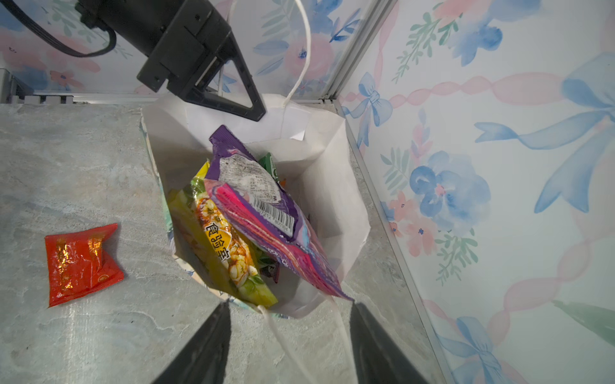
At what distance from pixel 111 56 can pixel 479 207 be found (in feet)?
2.463

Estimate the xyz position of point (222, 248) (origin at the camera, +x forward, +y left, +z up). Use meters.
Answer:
(0.197, 0.063, -0.048)

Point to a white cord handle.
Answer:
(309, 40)

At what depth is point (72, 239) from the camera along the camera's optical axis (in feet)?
1.059

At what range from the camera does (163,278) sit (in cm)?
35.6

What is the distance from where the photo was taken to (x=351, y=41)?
0.558 meters

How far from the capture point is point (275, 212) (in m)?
0.157

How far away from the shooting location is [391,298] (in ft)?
1.539

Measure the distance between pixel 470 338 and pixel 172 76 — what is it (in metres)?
0.628

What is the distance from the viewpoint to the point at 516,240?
1.139 feet

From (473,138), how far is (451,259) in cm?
22.6

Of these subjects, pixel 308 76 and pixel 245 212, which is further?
pixel 308 76

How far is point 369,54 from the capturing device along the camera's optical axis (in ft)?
1.824

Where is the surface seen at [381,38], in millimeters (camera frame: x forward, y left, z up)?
(516, -218, 346)

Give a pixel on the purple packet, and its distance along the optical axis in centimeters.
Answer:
[253, 186], 17.4 centimeters

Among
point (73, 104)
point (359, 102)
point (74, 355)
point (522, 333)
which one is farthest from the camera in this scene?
point (359, 102)

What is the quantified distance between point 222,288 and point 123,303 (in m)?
0.257

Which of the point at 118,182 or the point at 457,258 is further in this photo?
the point at 457,258

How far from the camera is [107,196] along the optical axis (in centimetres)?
37.6
